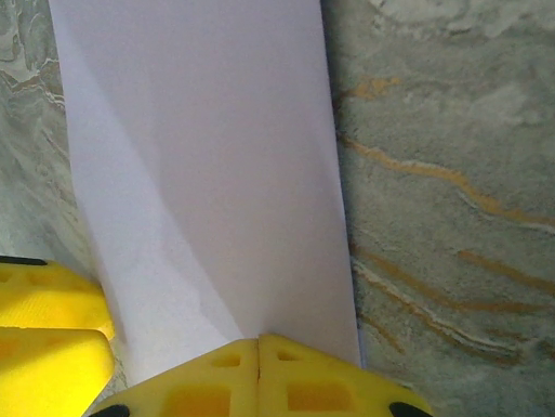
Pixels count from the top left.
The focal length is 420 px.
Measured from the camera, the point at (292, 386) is 7.2 cm away.
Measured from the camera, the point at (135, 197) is 11.7 cm away.
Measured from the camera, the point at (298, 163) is 7.5 cm away.
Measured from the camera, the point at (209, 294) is 10.4 cm away.
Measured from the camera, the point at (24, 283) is 14.1 cm away.
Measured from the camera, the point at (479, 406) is 6.5 cm away.
